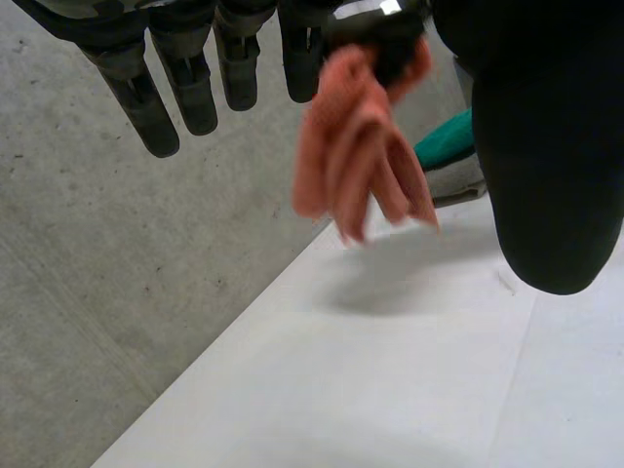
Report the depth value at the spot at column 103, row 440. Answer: 0.575 metres
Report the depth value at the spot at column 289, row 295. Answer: 0.695 metres
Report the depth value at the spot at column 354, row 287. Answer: 0.572 metres
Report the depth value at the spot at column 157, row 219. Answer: 0.683 metres
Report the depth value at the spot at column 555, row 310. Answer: 0.328 metres
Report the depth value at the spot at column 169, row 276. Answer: 0.681 metres
